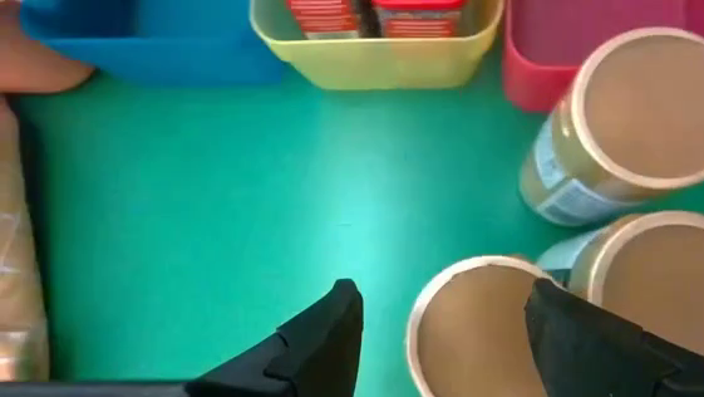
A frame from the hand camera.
What distance is the blue tray seen at x=157, y=42 from the robot's fingertips? (Unit: centimeters) Digits only.
Answer: 21.2
What distance is the tan jar seen at x=665, y=268 from the robot's fingertips? (Unit: centimeters) Digits only.
Answer: 8.3
